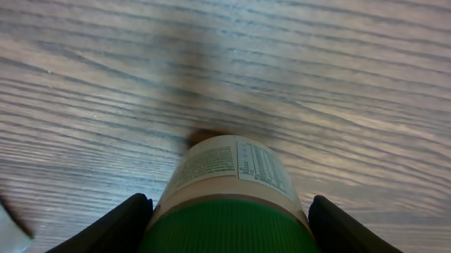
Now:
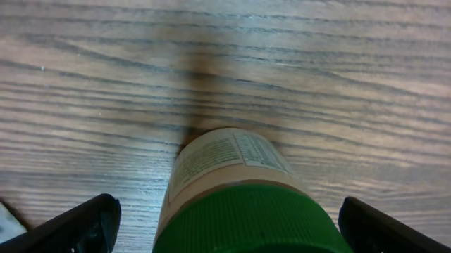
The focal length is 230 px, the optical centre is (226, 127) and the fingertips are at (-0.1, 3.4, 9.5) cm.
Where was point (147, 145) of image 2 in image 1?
[134, 147]
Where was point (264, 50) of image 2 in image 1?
[242, 78]
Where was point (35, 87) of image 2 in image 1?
[40, 87]
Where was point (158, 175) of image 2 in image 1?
[140, 174]
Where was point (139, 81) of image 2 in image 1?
[133, 91]
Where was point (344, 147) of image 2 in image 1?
[302, 164]
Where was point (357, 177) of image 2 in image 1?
[312, 190]
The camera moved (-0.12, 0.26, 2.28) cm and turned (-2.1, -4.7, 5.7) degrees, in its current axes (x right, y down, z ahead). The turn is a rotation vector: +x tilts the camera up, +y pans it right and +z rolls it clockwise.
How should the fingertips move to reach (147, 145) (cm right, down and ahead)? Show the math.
Match in image 1: (134, 147)
Lens distortion: small
Without the rotation = (134, 147) rotated by (2.1, 4.7, -5.7) degrees = (157, 146)
Shift in x = 157 - 147 = 10 px
Pixels from centre = 157 - 226 = -69 px
Depth = (focal length * move right - pixels from centre * move ahead) / shift = (230 * (-0.12) - (-69) * 2.28) / 10 = (-27.6 - (-157.32)) / 10 = 129.72 / 10 = 13.0 cm
Right of the camera = (x - centre x) * depth / focal length = (147 - 226) * 13.0 / 230 = -4.5 cm
Down from the camera = (y - centre y) * depth / focal length = (145 - 127) * 13.0 / 230 = 1.0 cm
From the fingertips = (right, down, depth) - fingertips = (-4.5, 1.0, 13.0) - (-0.1, 3.4, 9.5) = (-4.4, -2.4, 3.5) cm
Between the fingers? no
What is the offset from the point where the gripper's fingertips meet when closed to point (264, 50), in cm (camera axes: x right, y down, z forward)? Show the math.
Match in image 1: (242, 78)
Lens distortion: small
Without the rotation = (242, 78) rotated by (2.1, 4.7, -5.7) degrees = (256, 66)
Shift in y = 66 - 50 = 16 px
Pixels from centre = 66 - 127 = -61 px
Depth = (focal length * move down - pixels from centre * move ahead) / shift = (230 * 0.26 - (-61) * 2.28) / 16 = (59.8 - (-139.08)) / 16 = 198.88 / 16 = 12.4 cm
Right of the camera = (x - centre x) * depth / focal length = (264 - 226) * 12.4 / 230 = 2.0 cm
Down from the camera = (y - centre y) * depth / focal length = (50 - 127) * 12.4 / 230 = -4.2 cm
From the fingertips = (right, down, depth) - fingertips = (2.0, -4.2, 12.4) - (-0.1, 3.4, 9.5) = (2.1, -7.6, 2.9) cm
Between the fingers? no
